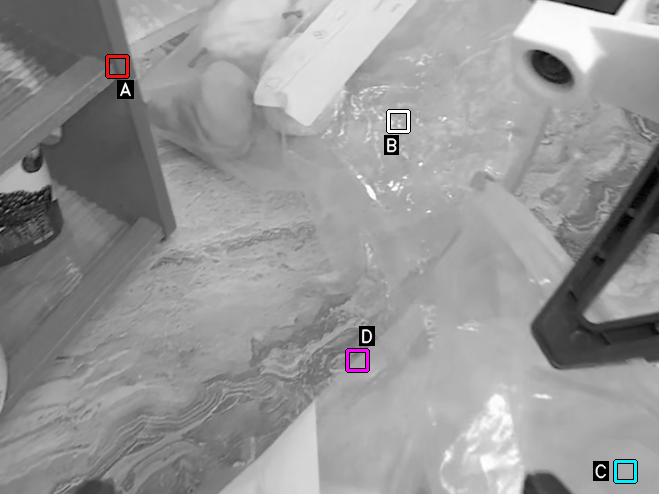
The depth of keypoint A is 295 millimetres.
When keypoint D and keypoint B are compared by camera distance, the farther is keypoint B.
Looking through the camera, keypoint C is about 360 millimetres away.
